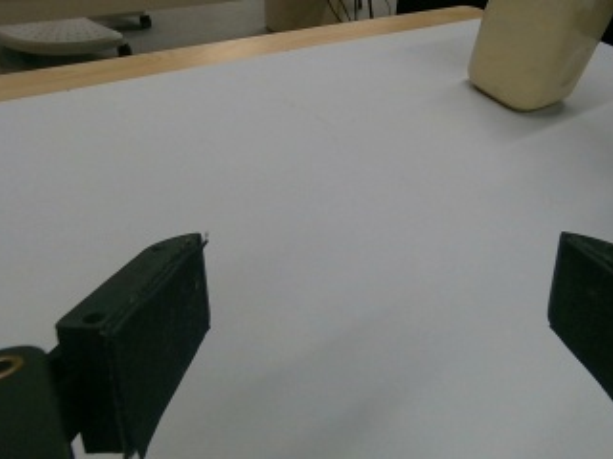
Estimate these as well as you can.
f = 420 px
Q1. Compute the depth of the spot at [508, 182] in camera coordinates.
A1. 288 millimetres

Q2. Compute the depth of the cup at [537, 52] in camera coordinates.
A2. 320 millimetres

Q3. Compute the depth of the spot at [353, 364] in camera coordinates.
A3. 187 millimetres

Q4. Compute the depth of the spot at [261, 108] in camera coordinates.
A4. 344 millimetres

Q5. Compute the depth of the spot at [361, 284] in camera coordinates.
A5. 220 millimetres

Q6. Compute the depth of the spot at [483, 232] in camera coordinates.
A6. 251 millimetres

